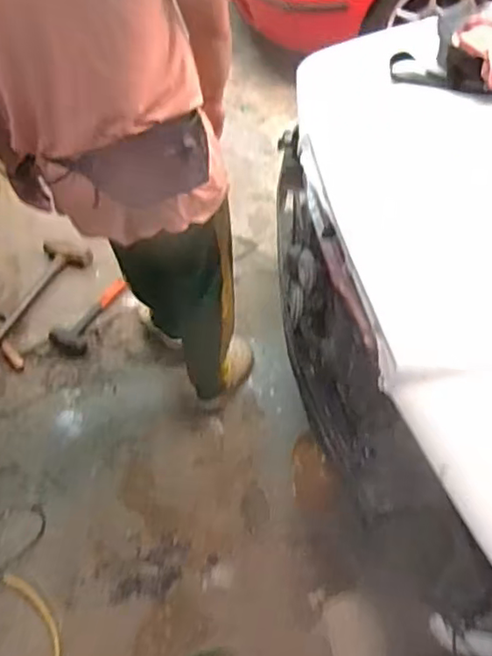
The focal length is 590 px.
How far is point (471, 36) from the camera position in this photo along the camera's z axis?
4.011 ft

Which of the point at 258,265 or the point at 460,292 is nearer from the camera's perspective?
the point at 460,292

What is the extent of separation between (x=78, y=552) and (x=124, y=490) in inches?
7.21

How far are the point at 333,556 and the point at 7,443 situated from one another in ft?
3.14

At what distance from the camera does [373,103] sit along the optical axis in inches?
52.87

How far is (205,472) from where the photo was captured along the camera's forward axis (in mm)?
1644

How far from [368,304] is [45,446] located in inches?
43.02

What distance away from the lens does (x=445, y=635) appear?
911mm

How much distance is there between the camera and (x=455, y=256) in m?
1.05

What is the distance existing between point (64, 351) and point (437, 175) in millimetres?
1281

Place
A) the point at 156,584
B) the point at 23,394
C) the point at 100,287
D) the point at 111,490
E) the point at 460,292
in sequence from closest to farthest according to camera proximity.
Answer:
the point at 460,292, the point at 156,584, the point at 111,490, the point at 23,394, the point at 100,287

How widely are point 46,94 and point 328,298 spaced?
64.9cm

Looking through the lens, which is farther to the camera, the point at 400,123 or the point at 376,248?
the point at 400,123

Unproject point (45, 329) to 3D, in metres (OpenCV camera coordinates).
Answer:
(-0.627, 0.008, 1.994)

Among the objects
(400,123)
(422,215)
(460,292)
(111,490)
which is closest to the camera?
(460,292)

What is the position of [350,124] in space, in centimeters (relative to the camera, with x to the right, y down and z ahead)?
(24.0, -45.4, 132.0)

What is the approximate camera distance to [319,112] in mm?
1391

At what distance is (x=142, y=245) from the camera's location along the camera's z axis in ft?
4.63

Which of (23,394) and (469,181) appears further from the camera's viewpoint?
(23,394)

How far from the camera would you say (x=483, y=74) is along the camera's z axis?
1227mm

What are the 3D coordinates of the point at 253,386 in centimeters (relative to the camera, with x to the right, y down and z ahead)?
(3.2, 17.9, 179.9)

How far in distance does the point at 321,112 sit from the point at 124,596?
124.0 centimetres

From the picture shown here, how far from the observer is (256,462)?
1.66 meters
